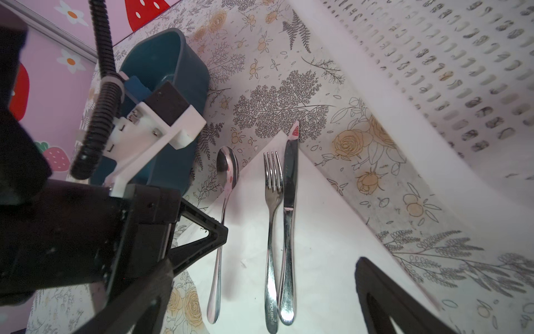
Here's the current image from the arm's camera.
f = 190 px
The napkin at column 334, row 238 vs. the spoon at column 227, row 161: which is closer to the gripper fingertips?
napkin

are my fingertips left of the knife at column 286, row 302? (yes/no)
Yes.

Imagine someone sliding the white perforated basket at column 436, row 60 over to the napkin at column 334, row 238. Right or left, in the image?
left

Destination is the spoon at column 227, row 161. Moving the white perforated basket at column 436, row 60 there: closer to the camera or farther from the camera?
farther

Say the robot moves its gripper 9 cm forward in the direction it's pointing. Would the fingertips end up short of where they'd be level with the knife at column 286, row 302? (yes/no)
No.

To reach the white perforated basket at column 436, row 60 in this image, which way should the knife at column 286, row 302 go vertically?
up

